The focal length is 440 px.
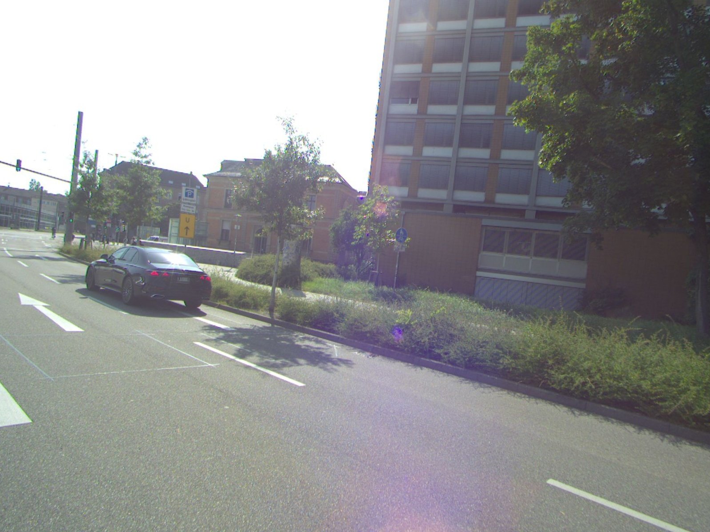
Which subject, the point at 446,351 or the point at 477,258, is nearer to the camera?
the point at 446,351

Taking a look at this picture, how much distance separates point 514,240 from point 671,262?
7.68 metres

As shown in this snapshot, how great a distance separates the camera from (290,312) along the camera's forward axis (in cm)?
1114

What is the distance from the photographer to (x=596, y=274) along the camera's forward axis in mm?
22809

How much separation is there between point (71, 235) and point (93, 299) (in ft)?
99.3

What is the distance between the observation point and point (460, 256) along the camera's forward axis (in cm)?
2569

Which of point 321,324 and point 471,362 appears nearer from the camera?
point 471,362

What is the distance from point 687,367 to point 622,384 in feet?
3.29

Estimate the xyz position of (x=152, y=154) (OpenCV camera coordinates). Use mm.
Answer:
(-9556, -5069, 21293)

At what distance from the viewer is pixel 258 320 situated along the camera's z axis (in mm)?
11314

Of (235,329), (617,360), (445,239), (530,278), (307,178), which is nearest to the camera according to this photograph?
(617,360)

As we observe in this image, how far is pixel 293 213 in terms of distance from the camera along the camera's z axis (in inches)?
513

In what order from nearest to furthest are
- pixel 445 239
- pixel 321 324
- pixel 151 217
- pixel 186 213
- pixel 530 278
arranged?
pixel 321 324 < pixel 186 213 < pixel 151 217 < pixel 530 278 < pixel 445 239

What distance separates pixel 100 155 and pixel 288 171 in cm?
2438

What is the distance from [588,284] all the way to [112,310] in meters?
22.1

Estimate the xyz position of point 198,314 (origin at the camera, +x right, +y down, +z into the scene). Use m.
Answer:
(-3.90, 1.18, 11.04)

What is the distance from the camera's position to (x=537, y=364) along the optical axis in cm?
692

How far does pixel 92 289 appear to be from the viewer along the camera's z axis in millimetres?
12862

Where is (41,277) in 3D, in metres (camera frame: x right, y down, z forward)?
(-10.52, 0.38, 15.13)

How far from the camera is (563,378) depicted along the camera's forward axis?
636cm

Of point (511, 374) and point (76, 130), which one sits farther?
point (76, 130)

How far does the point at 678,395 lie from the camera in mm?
5665

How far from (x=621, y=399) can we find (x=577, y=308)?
691 inches
